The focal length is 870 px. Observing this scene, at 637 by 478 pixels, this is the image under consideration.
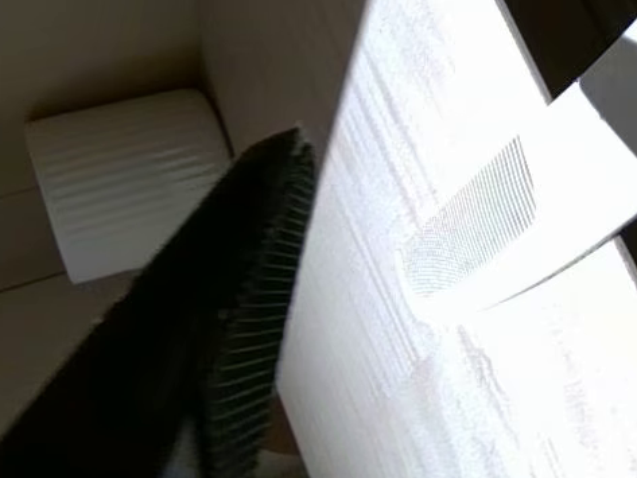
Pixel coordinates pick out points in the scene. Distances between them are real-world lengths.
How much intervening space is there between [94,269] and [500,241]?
354 millimetres

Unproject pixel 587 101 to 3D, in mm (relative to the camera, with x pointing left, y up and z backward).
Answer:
(-44, 23, -138)

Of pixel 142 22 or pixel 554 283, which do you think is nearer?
pixel 554 283

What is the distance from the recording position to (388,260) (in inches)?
10.73

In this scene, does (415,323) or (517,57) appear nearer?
(517,57)

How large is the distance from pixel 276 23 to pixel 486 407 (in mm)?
164

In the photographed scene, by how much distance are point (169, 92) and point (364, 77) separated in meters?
0.28

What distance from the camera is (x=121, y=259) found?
1.660ft

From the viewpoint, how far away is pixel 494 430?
8.92 inches

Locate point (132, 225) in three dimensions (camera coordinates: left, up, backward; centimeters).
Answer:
(9.5, 0.8, -48.9)

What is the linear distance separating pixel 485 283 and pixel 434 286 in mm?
37

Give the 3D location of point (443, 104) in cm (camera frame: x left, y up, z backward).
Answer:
(-2.9, 3.1, -20.0)

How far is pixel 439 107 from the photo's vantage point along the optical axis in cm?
20.3

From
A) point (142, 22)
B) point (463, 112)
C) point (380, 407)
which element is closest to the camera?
point (463, 112)

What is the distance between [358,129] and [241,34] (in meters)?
0.13

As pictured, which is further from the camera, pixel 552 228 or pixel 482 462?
pixel 482 462

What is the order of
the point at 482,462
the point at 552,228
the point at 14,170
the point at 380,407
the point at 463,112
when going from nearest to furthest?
the point at 552,228 < the point at 463,112 < the point at 482,462 < the point at 380,407 < the point at 14,170

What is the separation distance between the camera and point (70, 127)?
48.3 centimetres

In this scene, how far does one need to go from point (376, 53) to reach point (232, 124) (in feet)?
0.79

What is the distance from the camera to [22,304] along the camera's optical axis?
1.957 feet

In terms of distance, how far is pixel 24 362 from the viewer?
1.915ft

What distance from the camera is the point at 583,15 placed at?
163 millimetres

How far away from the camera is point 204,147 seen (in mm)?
486
